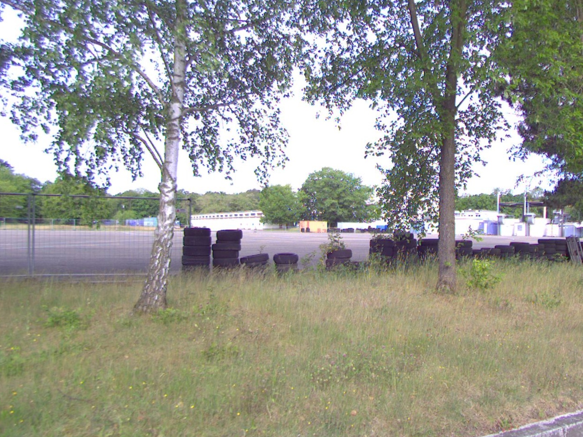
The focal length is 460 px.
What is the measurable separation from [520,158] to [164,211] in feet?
24.2

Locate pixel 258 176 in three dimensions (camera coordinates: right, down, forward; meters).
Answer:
(-0.59, -0.75, 8.73)

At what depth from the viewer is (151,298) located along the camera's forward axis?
630 cm

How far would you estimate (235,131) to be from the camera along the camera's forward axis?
9.50 m

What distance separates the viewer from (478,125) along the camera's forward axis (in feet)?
27.4

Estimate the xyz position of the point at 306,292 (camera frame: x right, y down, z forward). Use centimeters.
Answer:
(26, 119, 774)

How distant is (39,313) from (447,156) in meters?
6.58

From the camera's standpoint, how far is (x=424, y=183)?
943 centimetres

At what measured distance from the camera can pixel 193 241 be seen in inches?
432

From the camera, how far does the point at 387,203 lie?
11.3 meters

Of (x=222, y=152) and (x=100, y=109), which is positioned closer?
(x=100, y=109)

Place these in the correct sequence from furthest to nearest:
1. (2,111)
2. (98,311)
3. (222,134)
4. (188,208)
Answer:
(188,208)
(222,134)
(2,111)
(98,311)

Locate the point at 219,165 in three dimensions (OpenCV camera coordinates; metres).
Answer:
(-1.25, -0.89, 8.32)

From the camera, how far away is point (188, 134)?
8.26 meters

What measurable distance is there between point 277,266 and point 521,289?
5402mm

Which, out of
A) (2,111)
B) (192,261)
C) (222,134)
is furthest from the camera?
(192,261)

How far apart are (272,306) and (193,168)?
112 inches

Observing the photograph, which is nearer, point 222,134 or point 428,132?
point 428,132

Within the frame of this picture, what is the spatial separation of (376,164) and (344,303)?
20.5 feet

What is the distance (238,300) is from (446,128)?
174 inches

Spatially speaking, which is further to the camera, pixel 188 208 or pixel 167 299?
pixel 188 208

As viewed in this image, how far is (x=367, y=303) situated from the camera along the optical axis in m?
7.12

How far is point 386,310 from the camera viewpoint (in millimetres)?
6442
